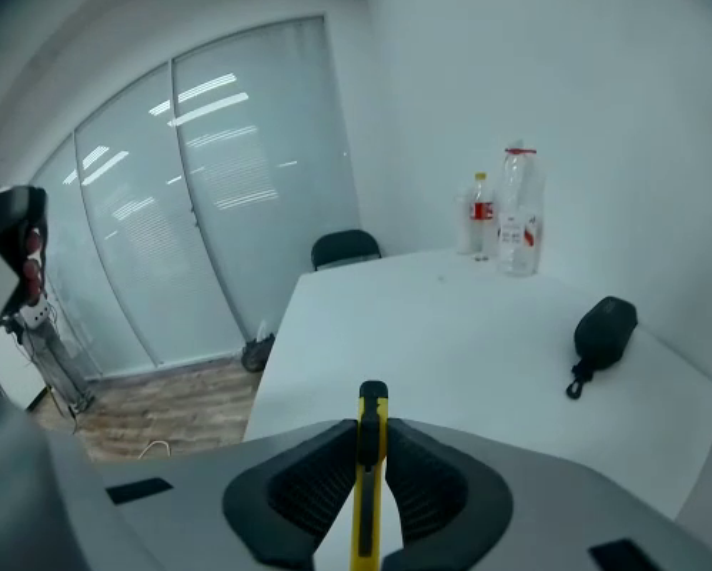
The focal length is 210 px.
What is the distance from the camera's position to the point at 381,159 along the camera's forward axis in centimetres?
132.6

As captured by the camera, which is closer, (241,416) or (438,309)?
(438,309)

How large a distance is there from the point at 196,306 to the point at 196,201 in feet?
2.681

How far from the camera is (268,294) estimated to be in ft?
5.370

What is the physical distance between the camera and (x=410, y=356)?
28.4cm

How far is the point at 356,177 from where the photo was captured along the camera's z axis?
141.7cm

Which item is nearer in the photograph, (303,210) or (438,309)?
(438,309)

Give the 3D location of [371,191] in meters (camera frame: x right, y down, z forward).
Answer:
(0.098, -0.631, 1.416)

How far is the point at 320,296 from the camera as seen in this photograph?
549 millimetres

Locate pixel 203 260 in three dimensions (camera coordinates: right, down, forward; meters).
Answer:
(-1.158, -0.213, 1.490)

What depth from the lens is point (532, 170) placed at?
1.196ft

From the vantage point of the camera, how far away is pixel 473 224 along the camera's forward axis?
575 mm

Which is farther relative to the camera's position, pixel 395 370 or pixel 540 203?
pixel 540 203

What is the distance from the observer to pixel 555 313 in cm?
28.9

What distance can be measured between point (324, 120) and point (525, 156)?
1.347 m

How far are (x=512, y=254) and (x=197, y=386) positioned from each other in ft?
7.619

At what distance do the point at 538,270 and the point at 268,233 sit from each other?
1537 mm
